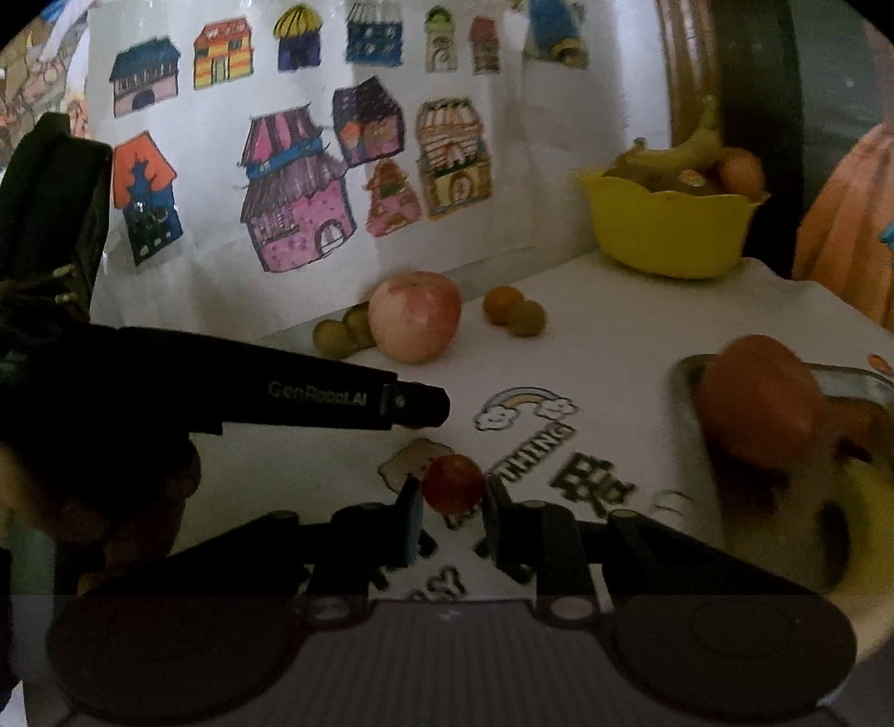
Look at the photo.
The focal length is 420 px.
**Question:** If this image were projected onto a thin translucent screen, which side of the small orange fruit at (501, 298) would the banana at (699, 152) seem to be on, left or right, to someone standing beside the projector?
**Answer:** right

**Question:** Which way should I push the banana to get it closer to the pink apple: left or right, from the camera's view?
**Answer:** left

